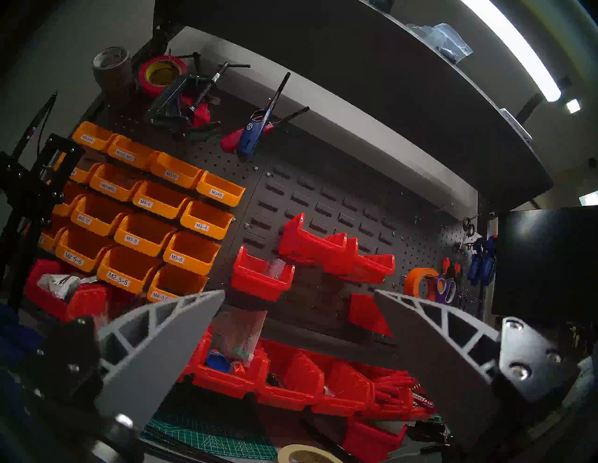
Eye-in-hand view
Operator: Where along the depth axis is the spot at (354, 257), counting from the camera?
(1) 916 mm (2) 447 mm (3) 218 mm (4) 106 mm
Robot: (2) 447 mm
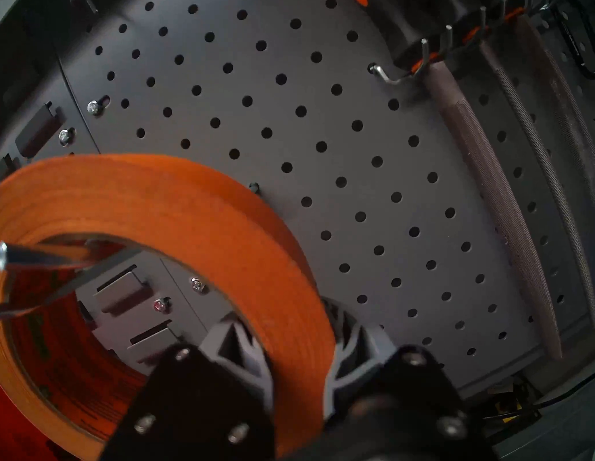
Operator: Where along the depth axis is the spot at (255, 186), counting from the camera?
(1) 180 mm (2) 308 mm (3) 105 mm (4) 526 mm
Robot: (1) 180 mm
